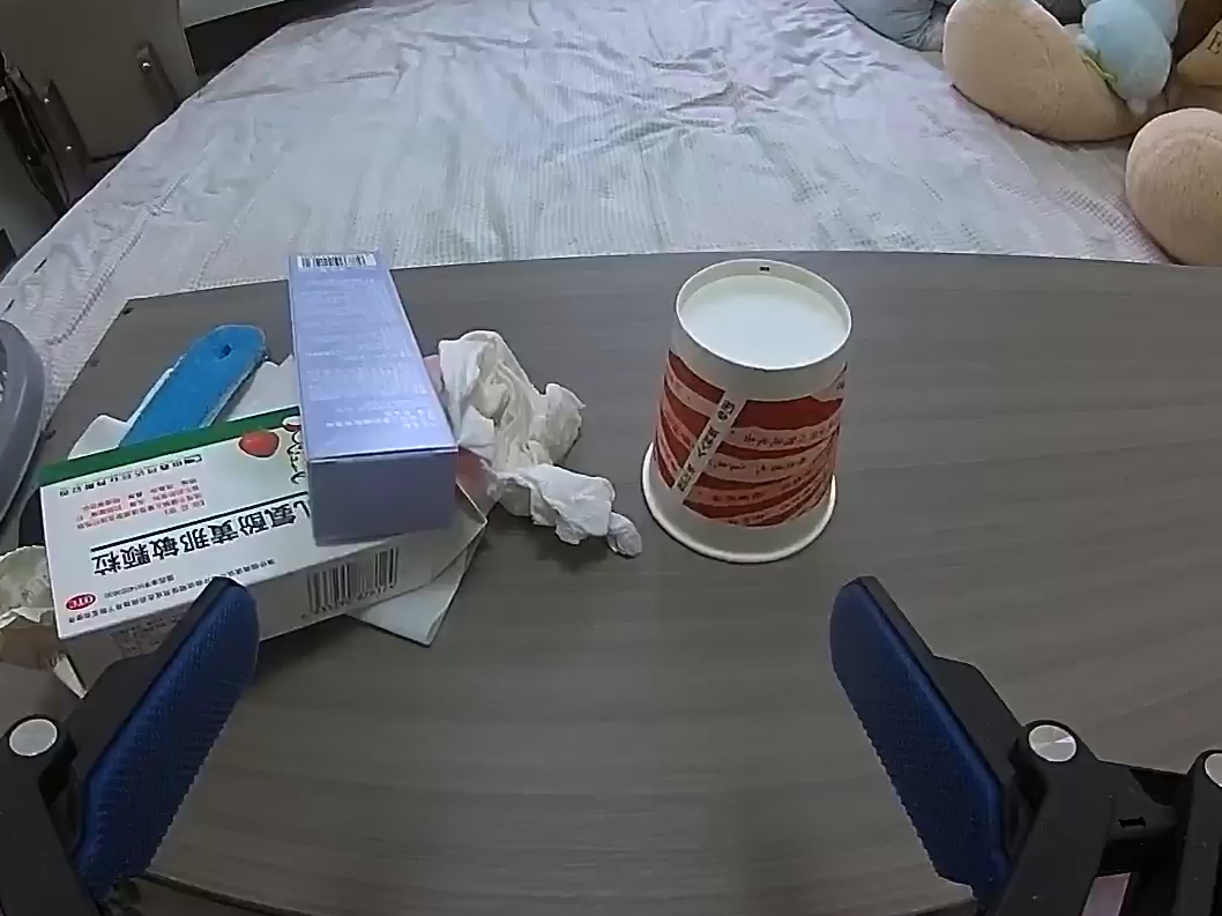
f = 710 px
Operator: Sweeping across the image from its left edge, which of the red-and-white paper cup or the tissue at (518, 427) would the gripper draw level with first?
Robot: the tissue
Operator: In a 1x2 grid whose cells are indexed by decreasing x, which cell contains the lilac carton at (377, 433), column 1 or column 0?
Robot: column 1
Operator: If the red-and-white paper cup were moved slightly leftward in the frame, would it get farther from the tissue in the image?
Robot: no
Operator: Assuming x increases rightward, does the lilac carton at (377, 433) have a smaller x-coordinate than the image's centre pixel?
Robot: yes
